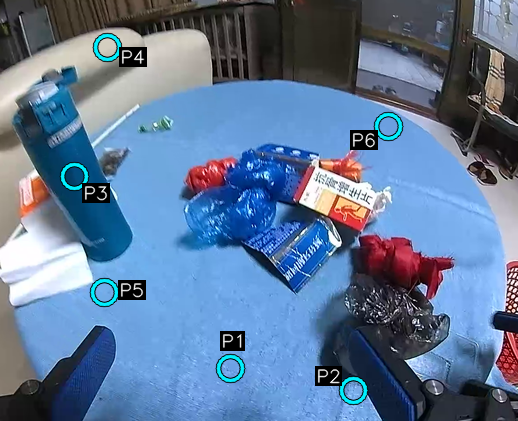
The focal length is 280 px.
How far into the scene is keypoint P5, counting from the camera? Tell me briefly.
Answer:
Roughly 10.5 inches.
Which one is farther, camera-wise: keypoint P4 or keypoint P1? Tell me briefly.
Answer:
Keypoint P4 is deeper.
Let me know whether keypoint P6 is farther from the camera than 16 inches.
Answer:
yes
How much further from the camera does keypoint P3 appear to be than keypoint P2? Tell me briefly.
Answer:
by 1.2 inches
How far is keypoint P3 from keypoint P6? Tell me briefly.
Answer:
I get 23.7 inches.
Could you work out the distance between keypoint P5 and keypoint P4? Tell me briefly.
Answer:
Around 24.7 inches, point to point.
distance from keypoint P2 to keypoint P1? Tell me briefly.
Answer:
~4.5 inches
